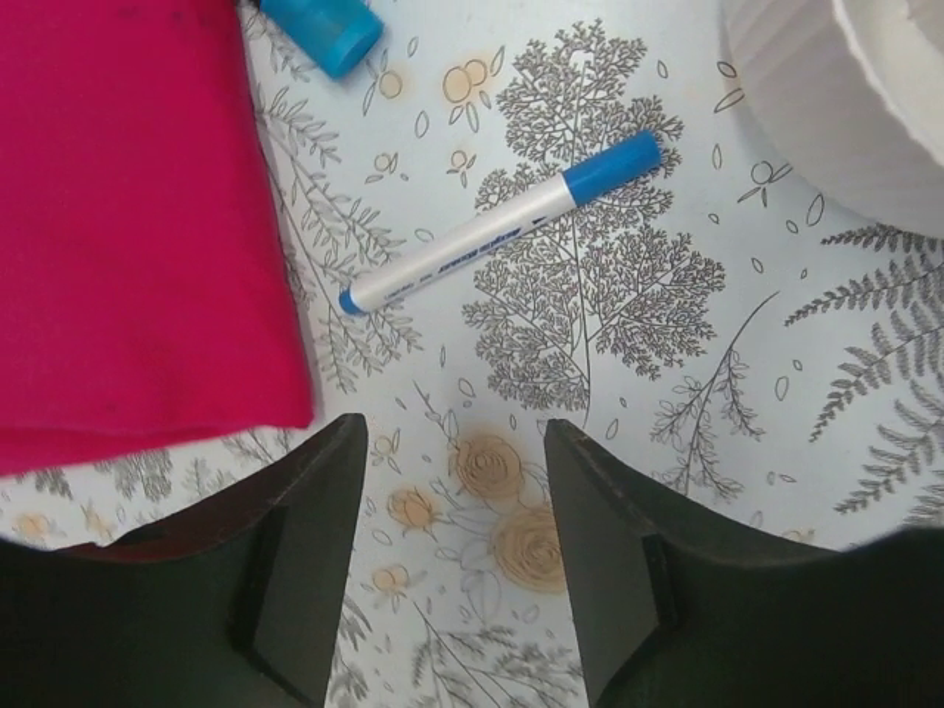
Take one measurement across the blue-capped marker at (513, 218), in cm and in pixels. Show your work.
Real size ≈ 12.1 cm
Endpoints: (341, 307), (657, 145)
Size in the image = sqrt((657 - 341)^2 + (307 - 145)^2) = 355 px
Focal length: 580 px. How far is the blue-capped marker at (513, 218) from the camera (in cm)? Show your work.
Depth = focal length * real size / size in the image = 580 * 12.1 / 355 = 19.8 cm
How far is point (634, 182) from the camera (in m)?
0.193
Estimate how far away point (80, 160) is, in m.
0.213
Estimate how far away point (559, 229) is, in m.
0.202
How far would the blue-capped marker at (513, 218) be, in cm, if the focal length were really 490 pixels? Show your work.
Depth = focal length * real size / size in the image = 490 * 12.1 / 355 = 16.7 cm
